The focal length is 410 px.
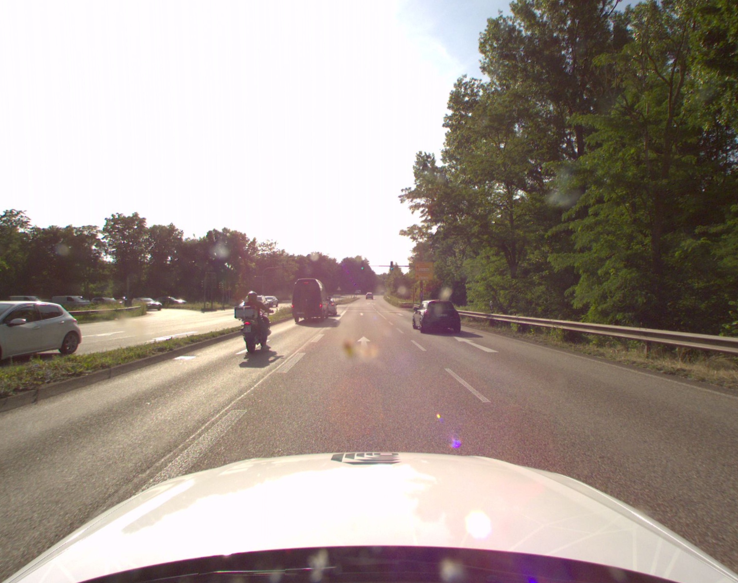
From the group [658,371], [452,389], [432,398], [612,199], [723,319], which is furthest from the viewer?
[612,199]

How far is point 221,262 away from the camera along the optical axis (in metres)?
76.6

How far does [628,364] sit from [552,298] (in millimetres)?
14951

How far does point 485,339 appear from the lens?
1507 centimetres

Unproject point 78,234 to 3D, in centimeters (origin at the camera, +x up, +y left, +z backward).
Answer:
(956, 4916, -6835)

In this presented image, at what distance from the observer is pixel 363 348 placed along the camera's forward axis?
1280 cm

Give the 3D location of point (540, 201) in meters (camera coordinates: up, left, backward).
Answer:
(5.86, -11.38, -27.73)

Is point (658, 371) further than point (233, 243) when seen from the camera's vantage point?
No

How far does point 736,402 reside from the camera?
5.83 meters

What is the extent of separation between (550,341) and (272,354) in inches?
360

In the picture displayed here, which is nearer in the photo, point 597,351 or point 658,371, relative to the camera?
point 658,371

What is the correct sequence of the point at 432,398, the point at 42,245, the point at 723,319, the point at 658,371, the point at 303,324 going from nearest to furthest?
the point at 432,398
the point at 658,371
the point at 723,319
the point at 303,324
the point at 42,245

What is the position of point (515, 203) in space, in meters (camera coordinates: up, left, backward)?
(6.14, -10.31, -29.44)

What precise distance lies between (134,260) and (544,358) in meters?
74.4

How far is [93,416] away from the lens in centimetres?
543

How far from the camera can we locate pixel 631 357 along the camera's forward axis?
9.93 meters

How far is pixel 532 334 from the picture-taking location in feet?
55.3

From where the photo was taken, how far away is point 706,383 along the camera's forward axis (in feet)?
23.6

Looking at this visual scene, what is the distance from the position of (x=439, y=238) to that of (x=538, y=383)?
22.4 m

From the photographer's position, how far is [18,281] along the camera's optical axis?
69.7m

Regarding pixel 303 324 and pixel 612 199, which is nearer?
pixel 612 199

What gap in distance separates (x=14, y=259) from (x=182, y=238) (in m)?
28.7

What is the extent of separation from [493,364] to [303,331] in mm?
11756
